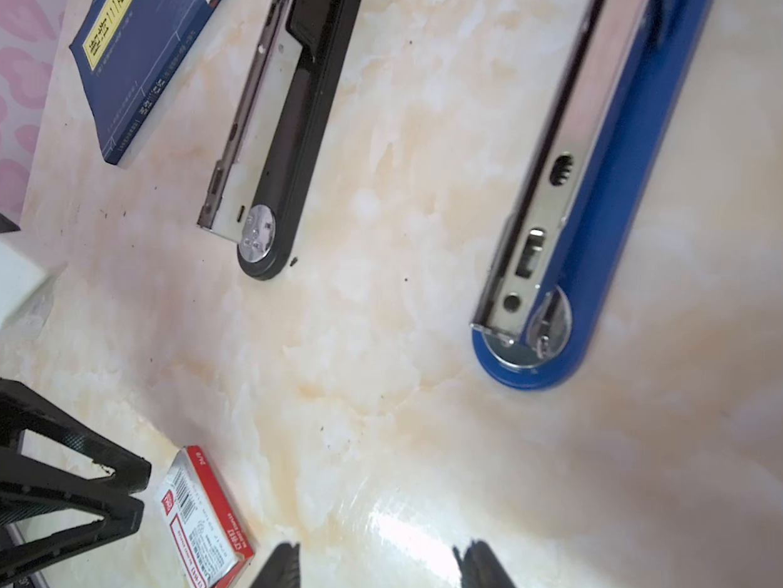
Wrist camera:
To nest the blue stapler seen at (x=626, y=210) onto the black stapler seen at (x=300, y=111), which horizontal direction must the blue stapler seen at (x=626, y=210) move as the camera sees it: right or left?
Left.
Moving the blue stapler seen at (x=626, y=210) the least distance sideways to touch a side border, which border, left or right, would it touch?
Right.
Dragging both straight at the camera, does the blue stapler seen at (x=626, y=210) reach it before the black stapler seen at (x=300, y=111)?
Yes.
